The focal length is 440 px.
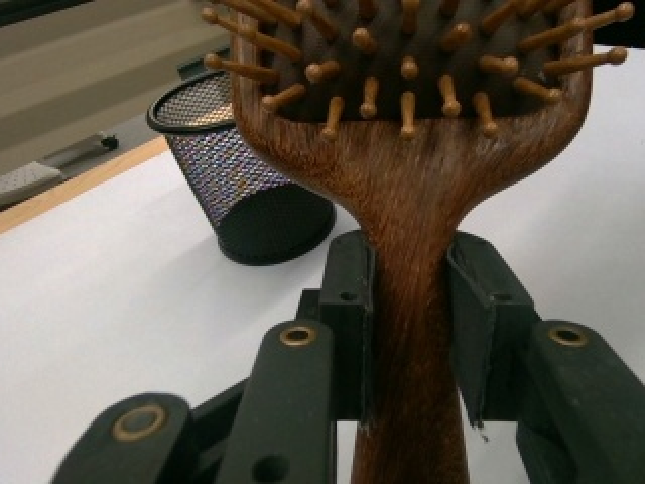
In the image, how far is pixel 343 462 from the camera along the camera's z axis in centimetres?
17.5

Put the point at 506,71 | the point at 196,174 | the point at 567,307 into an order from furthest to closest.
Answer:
the point at 196,174 > the point at 567,307 > the point at 506,71

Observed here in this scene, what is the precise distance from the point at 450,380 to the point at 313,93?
2.38 inches

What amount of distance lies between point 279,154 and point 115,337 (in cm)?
21.8

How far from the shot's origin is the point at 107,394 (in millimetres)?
232

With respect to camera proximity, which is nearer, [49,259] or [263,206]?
[263,206]

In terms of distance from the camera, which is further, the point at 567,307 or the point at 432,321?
the point at 567,307

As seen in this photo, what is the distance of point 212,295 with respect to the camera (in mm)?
271

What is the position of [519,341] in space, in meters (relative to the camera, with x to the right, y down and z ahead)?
(0.031, 0.016, 0.066)

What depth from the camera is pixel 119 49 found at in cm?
130.1

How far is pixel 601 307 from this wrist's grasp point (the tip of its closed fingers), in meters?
0.146

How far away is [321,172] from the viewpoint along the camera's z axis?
8.5 centimetres

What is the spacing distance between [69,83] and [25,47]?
12.2cm

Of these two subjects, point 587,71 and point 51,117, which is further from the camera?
point 51,117

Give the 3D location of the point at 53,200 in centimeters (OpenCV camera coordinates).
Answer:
(-26.1, -4.0, 45.1)

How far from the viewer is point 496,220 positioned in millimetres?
263

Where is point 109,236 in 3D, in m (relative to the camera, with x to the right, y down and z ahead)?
(-0.160, -0.004, 0.347)

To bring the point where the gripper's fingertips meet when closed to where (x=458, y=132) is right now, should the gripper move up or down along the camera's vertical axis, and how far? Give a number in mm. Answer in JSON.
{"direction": "up", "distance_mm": 28}

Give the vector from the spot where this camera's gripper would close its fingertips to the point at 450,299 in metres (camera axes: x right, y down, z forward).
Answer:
(0.005, 0.004, -0.029)

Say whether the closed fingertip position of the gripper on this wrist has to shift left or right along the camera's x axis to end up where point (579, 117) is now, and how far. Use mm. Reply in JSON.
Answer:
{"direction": "right", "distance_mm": 29}

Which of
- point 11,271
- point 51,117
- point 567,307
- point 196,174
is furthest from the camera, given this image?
point 51,117

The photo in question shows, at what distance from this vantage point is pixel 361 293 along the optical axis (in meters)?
0.072

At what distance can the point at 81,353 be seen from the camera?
25.8 centimetres

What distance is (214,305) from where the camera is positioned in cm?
26.3

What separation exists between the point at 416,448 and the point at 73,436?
199mm

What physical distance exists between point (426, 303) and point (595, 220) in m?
0.215

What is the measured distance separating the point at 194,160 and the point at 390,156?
0.586 feet
